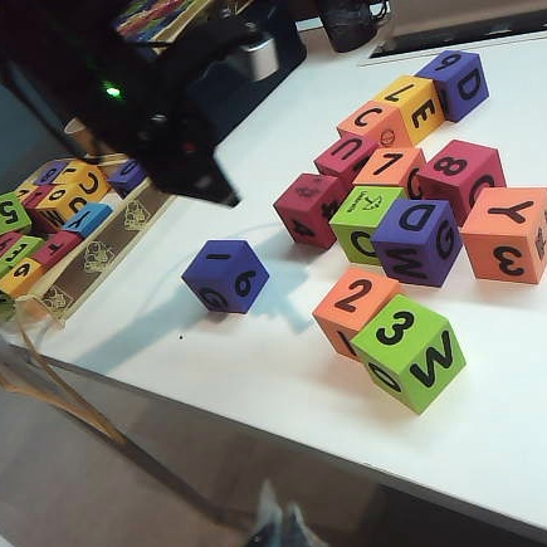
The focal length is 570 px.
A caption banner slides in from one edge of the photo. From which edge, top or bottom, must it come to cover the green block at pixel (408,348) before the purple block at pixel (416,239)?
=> Bottom.
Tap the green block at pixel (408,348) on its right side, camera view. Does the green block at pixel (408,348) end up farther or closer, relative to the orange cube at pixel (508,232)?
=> Farther.
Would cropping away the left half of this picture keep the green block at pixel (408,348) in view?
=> Yes.
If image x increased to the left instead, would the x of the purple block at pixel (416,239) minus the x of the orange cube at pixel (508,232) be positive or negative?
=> Positive.
